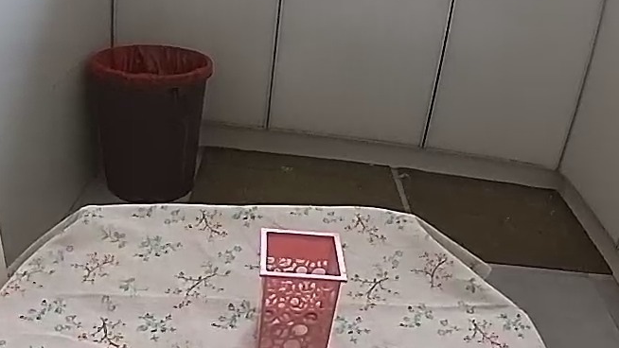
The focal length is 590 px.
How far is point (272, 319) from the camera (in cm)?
53.7
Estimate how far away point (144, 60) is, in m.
1.300
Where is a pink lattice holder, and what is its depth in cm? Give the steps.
Position in the image: (305, 322)
Edges: (262, 292), (338, 296)
Size in the image = sqrt((338 - 262)^2 + (296 - 292)^2) = 76 px
Physical size ≈ 6.9 cm
Distance = focal length * physical size / size in the image = 590 * 6.9 / 76 = 53.6 cm
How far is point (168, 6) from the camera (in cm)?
130.2
